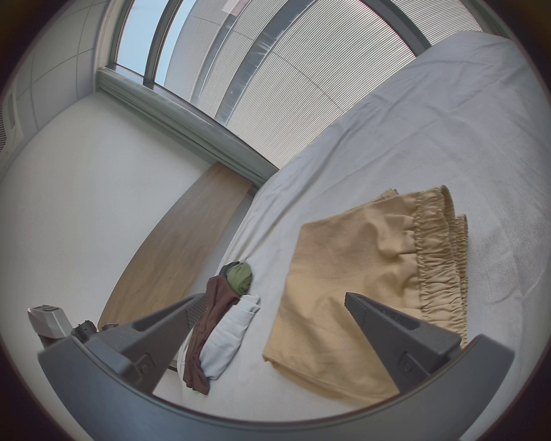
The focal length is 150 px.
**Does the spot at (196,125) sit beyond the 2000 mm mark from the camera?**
no

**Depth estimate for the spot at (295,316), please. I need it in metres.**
0.175 m

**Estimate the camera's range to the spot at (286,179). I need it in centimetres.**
78.9 cm

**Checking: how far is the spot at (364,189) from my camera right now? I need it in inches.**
10.0 in

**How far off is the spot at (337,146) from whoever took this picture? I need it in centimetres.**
47.4 cm

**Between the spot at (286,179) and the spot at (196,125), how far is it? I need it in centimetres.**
87.9 cm

